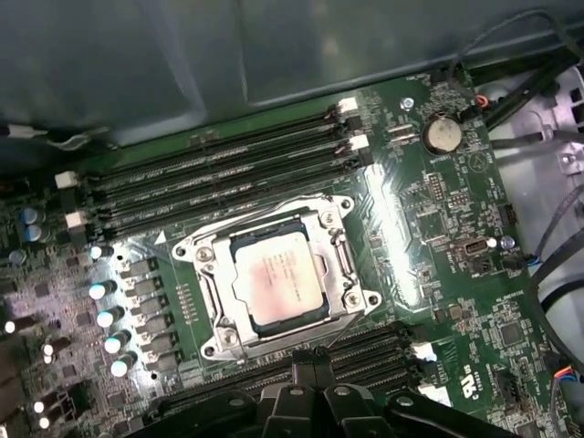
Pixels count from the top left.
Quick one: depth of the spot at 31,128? roughly 15.3 centimetres
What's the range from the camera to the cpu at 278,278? roughly 19.2 centimetres
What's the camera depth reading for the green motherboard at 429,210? roughly 20.9 centimetres
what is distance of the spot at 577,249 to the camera roughly 17.1 centimetres
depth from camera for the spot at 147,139 roughly 19.7 centimetres
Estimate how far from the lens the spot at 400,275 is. roughly 20.6 centimetres
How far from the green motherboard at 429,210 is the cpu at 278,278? roughly 9.6 centimetres
